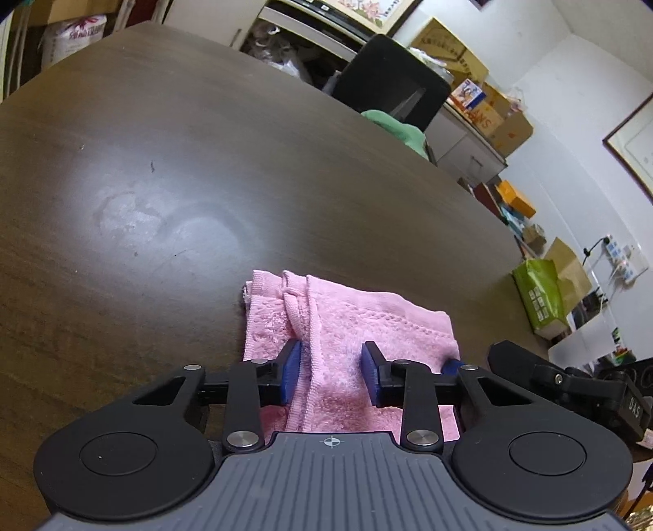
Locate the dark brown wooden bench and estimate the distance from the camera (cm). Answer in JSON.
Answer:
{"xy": [204, 163], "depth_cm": 20.8}

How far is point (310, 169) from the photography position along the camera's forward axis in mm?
287

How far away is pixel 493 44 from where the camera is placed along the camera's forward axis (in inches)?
55.75

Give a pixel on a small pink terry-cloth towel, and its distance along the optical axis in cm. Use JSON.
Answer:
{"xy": [367, 326], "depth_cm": 17.3}

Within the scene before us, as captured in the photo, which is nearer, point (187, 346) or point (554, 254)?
point (187, 346)

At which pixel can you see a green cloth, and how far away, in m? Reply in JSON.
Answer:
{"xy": [396, 126], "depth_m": 1.095}

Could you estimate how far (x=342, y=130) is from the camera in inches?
15.48

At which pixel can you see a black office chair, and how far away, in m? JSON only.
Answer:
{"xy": [392, 85], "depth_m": 1.081}

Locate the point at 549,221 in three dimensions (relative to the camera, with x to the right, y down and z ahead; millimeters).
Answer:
(1158, -297, 1321)

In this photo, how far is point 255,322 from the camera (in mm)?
161

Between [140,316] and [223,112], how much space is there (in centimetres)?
22.4

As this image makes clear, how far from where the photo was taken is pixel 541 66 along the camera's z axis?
141.1 centimetres

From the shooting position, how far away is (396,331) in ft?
0.60

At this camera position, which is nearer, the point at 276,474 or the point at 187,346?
the point at 276,474

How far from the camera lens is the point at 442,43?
56.68 inches

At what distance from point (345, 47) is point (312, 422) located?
148.6 centimetres

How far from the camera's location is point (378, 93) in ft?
3.62

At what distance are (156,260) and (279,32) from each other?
54.97 inches

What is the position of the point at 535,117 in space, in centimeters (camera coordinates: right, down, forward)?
(132.0, -104.7, 147.3)

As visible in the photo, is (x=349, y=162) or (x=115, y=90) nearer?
(x=115, y=90)

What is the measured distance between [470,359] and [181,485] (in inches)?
11.55
